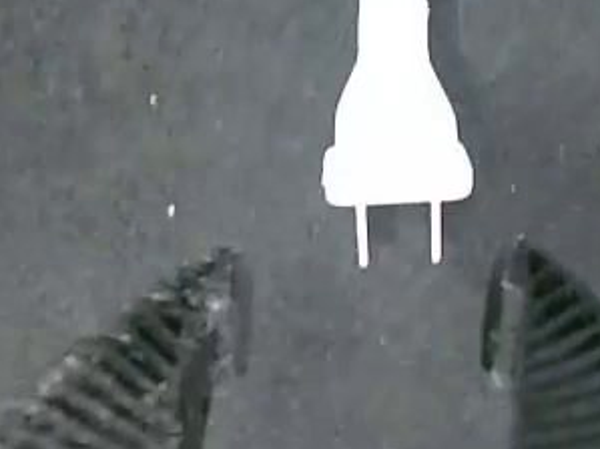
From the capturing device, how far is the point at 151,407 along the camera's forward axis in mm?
99

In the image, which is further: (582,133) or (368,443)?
(368,443)

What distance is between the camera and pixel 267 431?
18.8cm

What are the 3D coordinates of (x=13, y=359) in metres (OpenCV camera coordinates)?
(-0.055, 0.026, 0.181)

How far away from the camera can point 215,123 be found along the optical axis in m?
0.156

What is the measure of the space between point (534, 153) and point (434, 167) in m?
0.019

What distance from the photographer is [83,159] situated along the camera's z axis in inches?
6.29

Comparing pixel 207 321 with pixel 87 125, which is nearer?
pixel 207 321

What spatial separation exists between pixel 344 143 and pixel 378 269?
0.028 m

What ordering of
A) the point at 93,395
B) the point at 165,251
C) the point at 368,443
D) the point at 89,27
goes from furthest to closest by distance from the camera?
1. the point at 368,443
2. the point at 165,251
3. the point at 89,27
4. the point at 93,395

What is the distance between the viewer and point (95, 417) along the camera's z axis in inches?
3.83

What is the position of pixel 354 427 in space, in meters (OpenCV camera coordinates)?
(0.011, 0.041, 0.188)

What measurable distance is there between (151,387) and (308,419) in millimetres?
89

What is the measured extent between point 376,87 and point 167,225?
47mm

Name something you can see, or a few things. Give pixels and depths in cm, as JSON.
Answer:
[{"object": "white two-prong plug", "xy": [398, 127], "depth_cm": 14.9}]

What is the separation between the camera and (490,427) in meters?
0.187

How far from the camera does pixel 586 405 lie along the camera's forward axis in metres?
0.097

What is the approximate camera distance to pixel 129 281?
0.563ft
